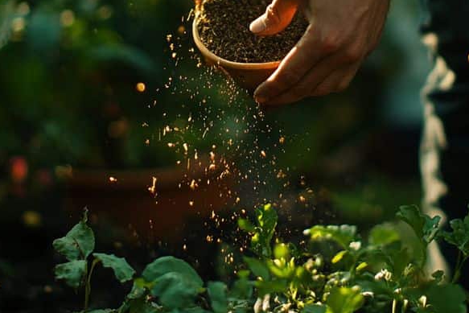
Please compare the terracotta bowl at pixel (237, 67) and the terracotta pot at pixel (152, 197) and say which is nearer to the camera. The terracotta bowl.
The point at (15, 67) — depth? Around 186.1cm.
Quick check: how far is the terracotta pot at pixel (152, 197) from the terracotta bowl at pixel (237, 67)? Around 45.1cm.
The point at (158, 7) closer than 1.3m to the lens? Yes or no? No.
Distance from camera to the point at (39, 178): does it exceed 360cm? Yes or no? No.
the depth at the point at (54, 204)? Around 199.1cm.
